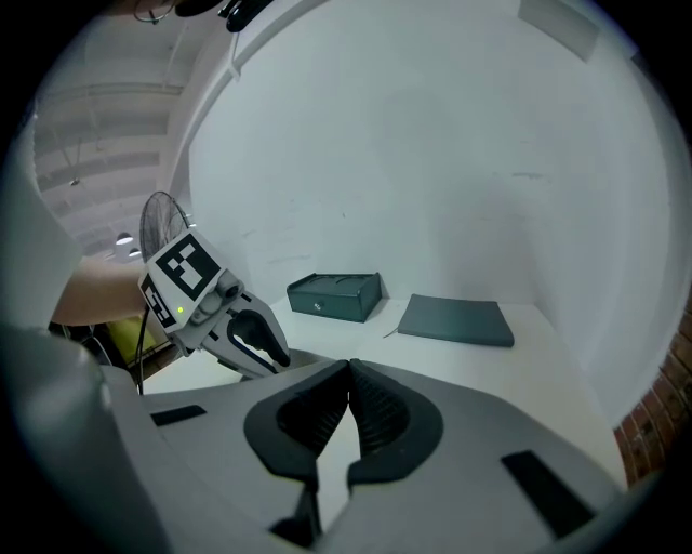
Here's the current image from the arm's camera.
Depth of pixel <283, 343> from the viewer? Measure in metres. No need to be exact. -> 0.22
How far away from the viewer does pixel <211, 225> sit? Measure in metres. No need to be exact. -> 1.03
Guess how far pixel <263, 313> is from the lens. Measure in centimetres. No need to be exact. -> 21
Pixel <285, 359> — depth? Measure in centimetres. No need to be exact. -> 21
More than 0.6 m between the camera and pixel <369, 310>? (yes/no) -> No
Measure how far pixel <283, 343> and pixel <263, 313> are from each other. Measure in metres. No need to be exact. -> 0.05
